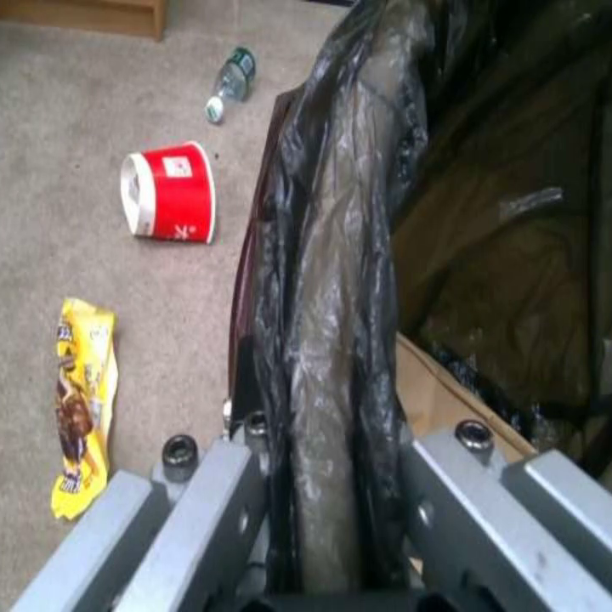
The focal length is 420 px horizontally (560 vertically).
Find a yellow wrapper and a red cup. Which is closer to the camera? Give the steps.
Yellow wrapper: pixel (82, 399), depth ≈ 44.6 cm
Red cup: pixel (171, 193), depth ≈ 57.9 cm
Depths: 44.6 < 57.9
Closer to the camera: yellow wrapper
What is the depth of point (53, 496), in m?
0.411
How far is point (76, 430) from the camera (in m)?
0.424
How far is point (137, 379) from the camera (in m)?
0.507
